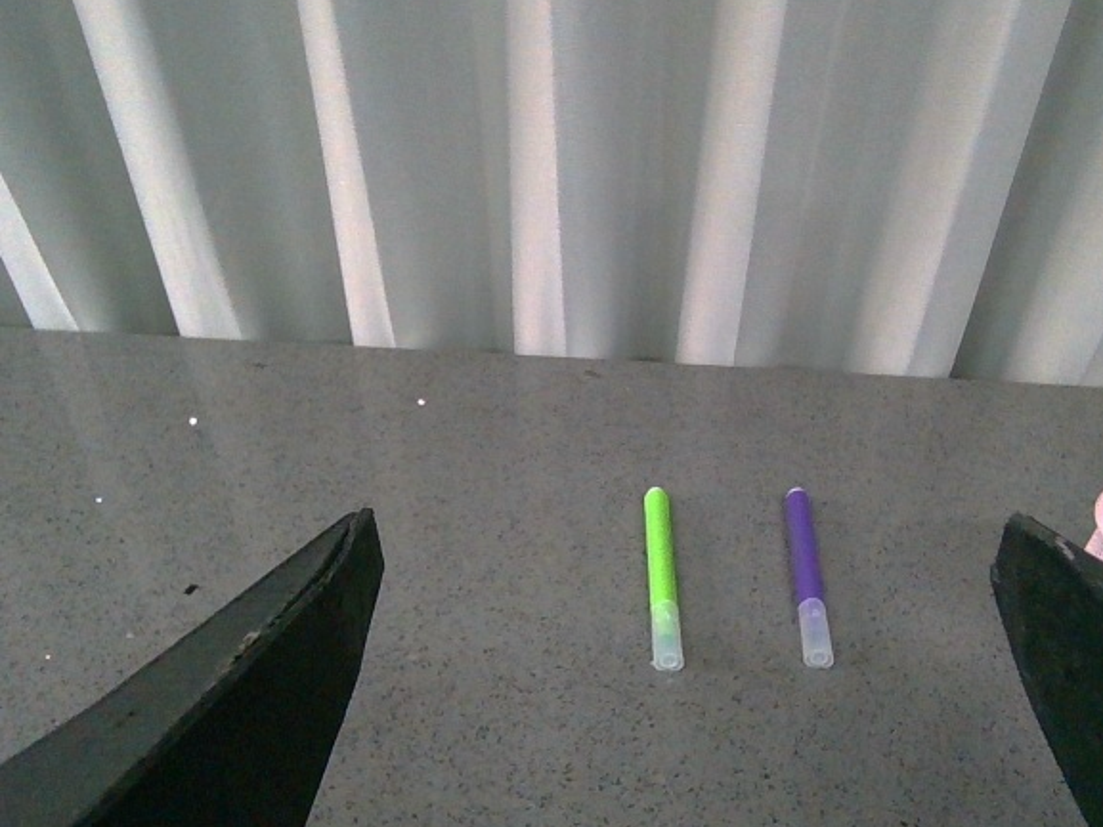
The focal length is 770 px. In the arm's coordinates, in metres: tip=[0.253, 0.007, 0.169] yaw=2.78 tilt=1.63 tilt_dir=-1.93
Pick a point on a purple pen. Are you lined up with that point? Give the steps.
Purple pen: at (807, 573)
Spot straight below the gripper: below the image
Error right in the image ≈ 0.116 m
Error up in the image ≈ 0.273 m
Image right, in the arm's axes = (cos(yaw), sin(yaw)) = (cos(2.78), sin(2.78)) = (-0.935, 0.354)
Image up, in the arm's axes = (-sin(yaw), cos(yaw)) = (-0.354, -0.935)
Move = error right × image right + error up × image up = 0.116 × (-0.935, 0.354) + 0.273 × (-0.354, -0.935) = (-0.205, -0.214) m
Goal = tip + move = (0.253, 0.007) + (-0.205, -0.214) = (0.048, -0.207) m
Distance to move = √((-0.205)² + (-0.214)²) = 0.296 m
Lined up (within 0.02 m)? 0.296 ≥ 0.02, so no
